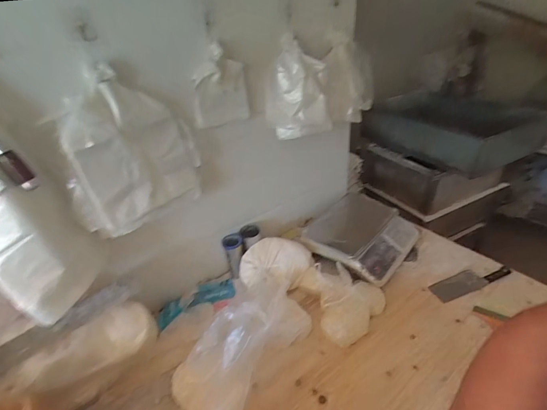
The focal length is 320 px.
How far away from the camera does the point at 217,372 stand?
2.533ft

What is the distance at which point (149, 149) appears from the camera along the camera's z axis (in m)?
0.753

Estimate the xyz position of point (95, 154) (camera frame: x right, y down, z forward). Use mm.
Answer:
(-375, -107, 667)

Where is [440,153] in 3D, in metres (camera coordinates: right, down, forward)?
(0.742, -0.228, 1.398)

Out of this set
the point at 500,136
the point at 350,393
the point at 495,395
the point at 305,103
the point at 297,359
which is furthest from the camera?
the point at 500,136

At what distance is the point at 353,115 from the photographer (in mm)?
1060

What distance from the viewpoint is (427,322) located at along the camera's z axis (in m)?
0.890

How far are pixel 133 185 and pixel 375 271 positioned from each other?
0.745 meters

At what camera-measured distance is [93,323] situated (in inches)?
29.01

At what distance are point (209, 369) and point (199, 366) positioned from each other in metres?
0.027

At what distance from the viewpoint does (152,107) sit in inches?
29.27

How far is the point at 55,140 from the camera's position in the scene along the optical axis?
639 mm

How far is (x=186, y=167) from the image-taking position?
846mm

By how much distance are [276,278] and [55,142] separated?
26.69 inches

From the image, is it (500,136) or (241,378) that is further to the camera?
(500,136)

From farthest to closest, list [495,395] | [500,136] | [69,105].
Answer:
[500,136] > [69,105] > [495,395]

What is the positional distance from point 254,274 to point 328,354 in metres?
0.324

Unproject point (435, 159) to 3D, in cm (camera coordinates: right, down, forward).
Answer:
(72.2, -20.4, 140.3)

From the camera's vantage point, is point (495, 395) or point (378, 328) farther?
point (378, 328)

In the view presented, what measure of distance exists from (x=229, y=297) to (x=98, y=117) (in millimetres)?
660

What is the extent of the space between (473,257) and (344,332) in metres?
0.553

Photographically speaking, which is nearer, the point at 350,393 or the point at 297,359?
the point at 350,393

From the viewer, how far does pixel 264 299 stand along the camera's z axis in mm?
863
